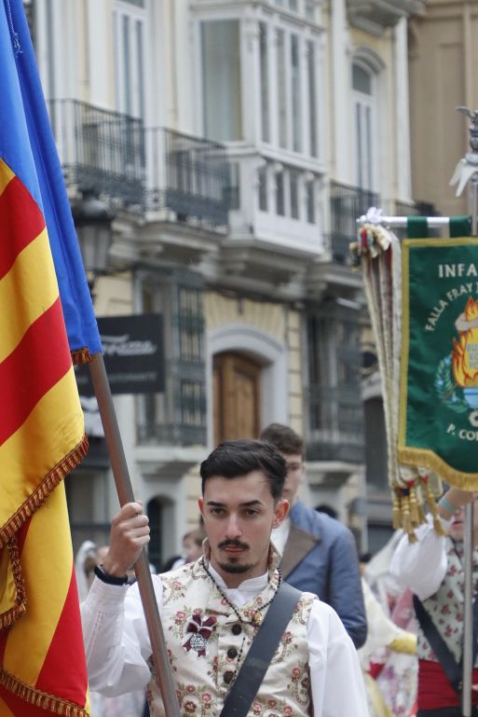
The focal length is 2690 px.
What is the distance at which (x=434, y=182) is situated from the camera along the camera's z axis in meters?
37.6

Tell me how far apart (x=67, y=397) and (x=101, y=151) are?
787 inches

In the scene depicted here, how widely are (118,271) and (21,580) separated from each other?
2048cm

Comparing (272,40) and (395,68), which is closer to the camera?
(272,40)

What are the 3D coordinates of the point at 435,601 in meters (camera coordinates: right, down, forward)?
(0.74, 0.92, 10.12)

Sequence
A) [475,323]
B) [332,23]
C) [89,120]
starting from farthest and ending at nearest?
[332,23] → [89,120] → [475,323]

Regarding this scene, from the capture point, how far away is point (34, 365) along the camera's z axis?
6.19 metres

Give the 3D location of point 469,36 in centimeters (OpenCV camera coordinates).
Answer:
(323, -451, 3781)

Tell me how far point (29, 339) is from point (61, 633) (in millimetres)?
688

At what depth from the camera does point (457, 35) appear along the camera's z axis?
37.9 meters

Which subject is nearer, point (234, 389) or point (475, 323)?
point (475, 323)

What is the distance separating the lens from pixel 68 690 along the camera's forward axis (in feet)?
19.5

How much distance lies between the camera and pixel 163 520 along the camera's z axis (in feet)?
89.7

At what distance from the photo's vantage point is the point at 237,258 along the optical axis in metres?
28.7

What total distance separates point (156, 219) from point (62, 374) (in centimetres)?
2040

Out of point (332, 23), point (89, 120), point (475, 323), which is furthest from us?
point (332, 23)

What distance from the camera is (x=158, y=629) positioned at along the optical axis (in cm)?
589

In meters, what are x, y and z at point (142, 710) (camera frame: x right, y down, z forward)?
(-0.60, 2.19, 16.79)

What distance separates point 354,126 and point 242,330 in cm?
484

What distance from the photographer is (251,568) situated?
6046mm

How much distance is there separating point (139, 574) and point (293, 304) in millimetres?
25216

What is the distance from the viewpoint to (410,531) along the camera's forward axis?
33.4 ft
